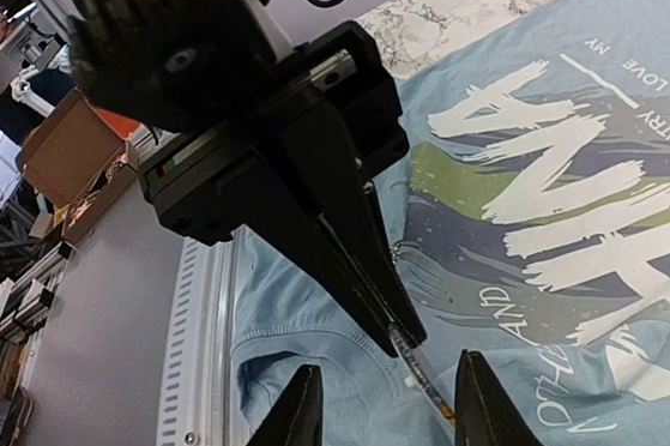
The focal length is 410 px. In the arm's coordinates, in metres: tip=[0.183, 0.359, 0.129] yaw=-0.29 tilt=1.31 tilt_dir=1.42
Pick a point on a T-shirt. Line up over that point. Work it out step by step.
T-shirt: at (573, 203)
Where the gripper would land: (487, 441)
Gap right in the image ≈ 0.077 m
Gap up in the image ≈ 0.123 m
Image right, in the arm's axes = (cos(yaw), sin(yaw)) = (cos(-0.29), sin(-0.29)) = (0.958, -0.286)
Image up, in the arm's axes = (-sin(yaw), cos(yaw)) = (0.286, 0.958)
Move = gap right × image right + gap up × image up = 0.077 × (0.958, -0.286) + 0.123 × (0.286, 0.958) = (0.109, 0.096) m
Goal = tip + move = (0.183, 0.359) + (0.109, 0.096) = (0.292, 0.455) m
Length of the move = √(0.109² + 0.096²) = 0.145 m
Lined up already (within 0.02 m)? 0.145 ≥ 0.02, so no
